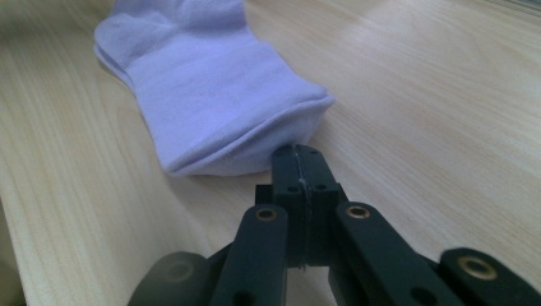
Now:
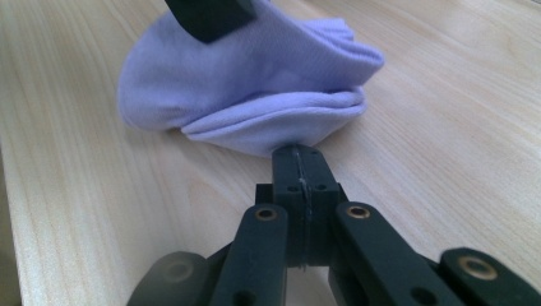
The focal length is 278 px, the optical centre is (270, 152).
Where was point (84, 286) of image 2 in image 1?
[67, 240]
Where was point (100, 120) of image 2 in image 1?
[73, 115]
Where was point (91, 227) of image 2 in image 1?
[70, 197]
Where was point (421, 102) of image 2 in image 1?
[339, 72]
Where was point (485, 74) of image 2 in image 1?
[392, 45]
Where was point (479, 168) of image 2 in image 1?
[382, 117]
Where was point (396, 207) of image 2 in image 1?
hidden
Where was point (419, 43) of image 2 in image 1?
[340, 26]
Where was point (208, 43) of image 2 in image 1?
moved
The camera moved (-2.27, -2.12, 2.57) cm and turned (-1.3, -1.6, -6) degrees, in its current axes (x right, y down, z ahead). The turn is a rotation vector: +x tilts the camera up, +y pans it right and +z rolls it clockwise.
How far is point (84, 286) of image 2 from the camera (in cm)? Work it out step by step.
In image 1: (67, 240)
Lens distortion: small
Corrected for the turn = (67, 240) rotated by (1.3, 1.6, 6) degrees = (72, 211)
Shift in y = 211 - 286 = -75 px
Pixels from centre = 211 - 152 = 59 px
Depth = (focal length * move down - pixels from centre * move ahead) / shift = (278 * (-2.12) - 59 * 2.57) / (-75) = (-589.36 - 151.63) / (-75) = -740.99 / (-75) = 9.9 cm
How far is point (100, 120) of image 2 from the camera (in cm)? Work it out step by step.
In image 1: (73, 115)
Lens distortion: small
Corrected for the turn = (73, 115) rotated by (1.3, 1.6, 6) degrees = (89, 90)
Shift in y = 90 - 120 = -30 px
Pixels from centre = 90 - 152 = -62 px
Depth = (focal length * move down - pixels from centre * move ahead) / shift = (278 * (-2.12) - (-62) * 2.57) / (-30) = (-589.36 - (-159.34)) / (-30) = -430.02 / (-30) = 14.3 cm
